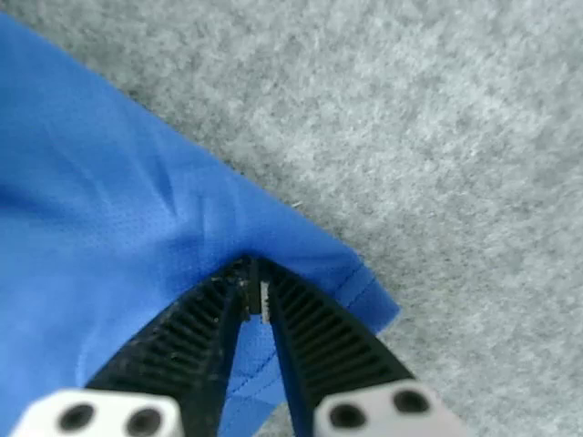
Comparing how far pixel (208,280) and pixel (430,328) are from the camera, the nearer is pixel (208,280).
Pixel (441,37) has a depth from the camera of 104 millimetres.
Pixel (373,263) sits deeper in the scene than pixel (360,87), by 20 millimetres.
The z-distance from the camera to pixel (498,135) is 113 millimetres.
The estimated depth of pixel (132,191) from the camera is 114 millimetres.
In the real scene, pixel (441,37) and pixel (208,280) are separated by 87 millimetres, point to point.
